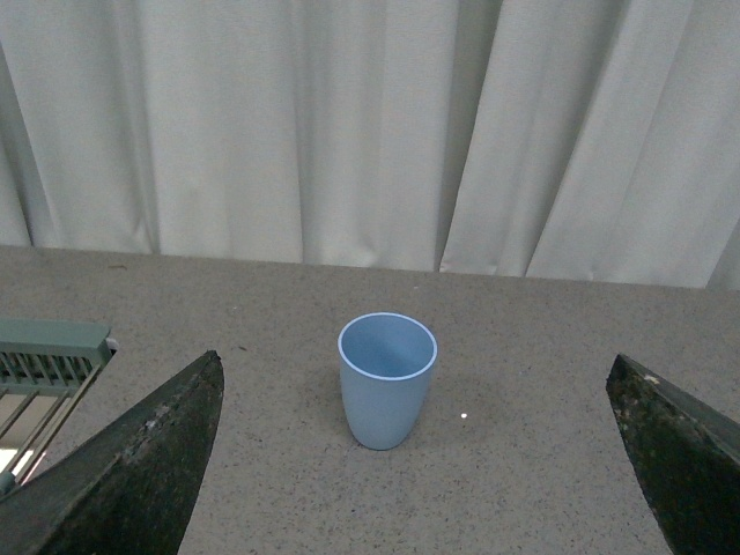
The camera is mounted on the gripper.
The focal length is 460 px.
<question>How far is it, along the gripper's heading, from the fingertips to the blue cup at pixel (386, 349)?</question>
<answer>The blue cup at pixel (386, 349) is 10.0 inches ahead.</answer>
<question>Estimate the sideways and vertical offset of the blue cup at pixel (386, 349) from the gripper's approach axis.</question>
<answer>The alignment correction needed for the blue cup at pixel (386, 349) in the gripper's own frame is 0.3 inches right and 7.5 inches down.</answer>
